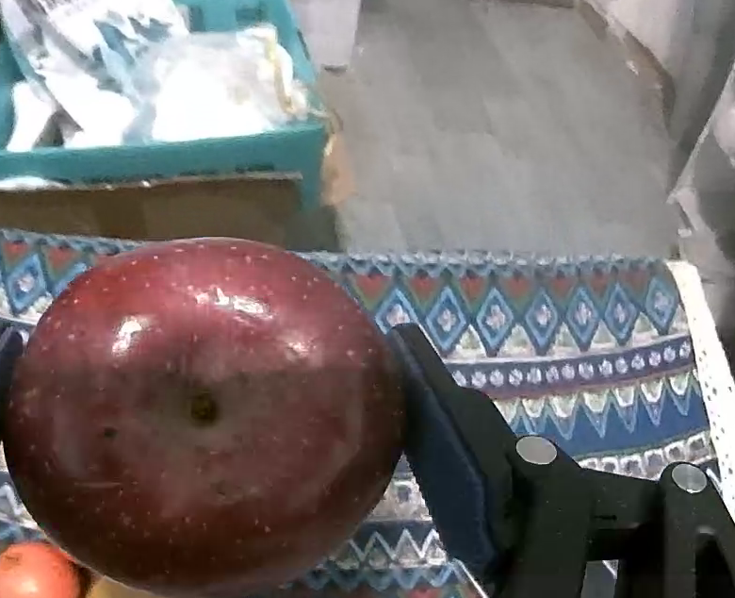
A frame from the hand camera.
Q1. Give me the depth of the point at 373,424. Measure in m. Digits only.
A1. 0.095

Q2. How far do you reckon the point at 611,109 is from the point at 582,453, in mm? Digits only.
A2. 1160

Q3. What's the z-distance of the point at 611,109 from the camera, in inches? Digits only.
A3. 50.8

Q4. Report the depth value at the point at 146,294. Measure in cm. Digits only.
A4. 8.9

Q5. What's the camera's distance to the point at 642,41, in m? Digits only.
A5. 1.446

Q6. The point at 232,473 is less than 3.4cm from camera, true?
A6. Nope

